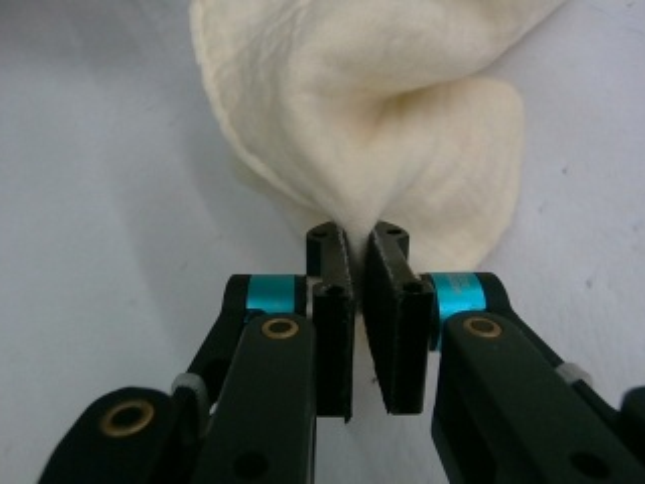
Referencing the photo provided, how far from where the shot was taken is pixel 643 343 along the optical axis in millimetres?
123

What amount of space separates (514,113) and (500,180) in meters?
0.038

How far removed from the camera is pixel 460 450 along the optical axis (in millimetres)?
67

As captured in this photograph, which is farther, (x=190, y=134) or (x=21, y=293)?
(x=190, y=134)

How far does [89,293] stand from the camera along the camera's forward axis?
5.63 inches

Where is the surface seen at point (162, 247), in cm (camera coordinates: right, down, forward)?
(-5.5, 0.2, 15.0)

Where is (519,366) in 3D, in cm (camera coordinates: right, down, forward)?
(2.7, 1.7, 6.1)

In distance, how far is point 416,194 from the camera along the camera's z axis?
132 mm

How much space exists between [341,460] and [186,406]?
7.0 cm

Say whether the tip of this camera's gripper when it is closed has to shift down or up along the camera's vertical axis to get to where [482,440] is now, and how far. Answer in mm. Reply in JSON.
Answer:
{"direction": "down", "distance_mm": 21}

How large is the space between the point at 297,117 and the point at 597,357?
4.08 inches

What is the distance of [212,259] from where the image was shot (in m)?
0.146

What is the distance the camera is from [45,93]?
0.636ft

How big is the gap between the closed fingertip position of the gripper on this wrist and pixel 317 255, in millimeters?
19

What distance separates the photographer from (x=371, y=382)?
0.371 ft

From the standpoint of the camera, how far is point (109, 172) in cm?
16.8

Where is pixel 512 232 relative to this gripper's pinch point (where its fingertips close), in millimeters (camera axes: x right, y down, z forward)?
(54, -9, 24)

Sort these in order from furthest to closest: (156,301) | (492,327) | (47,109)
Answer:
(47,109)
(156,301)
(492,327)

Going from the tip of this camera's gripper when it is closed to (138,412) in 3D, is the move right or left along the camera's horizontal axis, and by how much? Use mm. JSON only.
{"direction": "left", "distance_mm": 29}

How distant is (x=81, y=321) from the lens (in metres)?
0.138

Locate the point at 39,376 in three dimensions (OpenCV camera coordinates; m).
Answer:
(-0.087, 0.041, 0.131)

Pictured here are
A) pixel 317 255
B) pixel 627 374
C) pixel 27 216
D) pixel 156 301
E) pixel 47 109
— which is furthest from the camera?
pixel 47 109

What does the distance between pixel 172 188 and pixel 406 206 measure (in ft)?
0.285

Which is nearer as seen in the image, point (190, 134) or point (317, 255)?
point (317, 255)

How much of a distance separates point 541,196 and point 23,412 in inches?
6.93

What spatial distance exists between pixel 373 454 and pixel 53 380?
0.097 metres
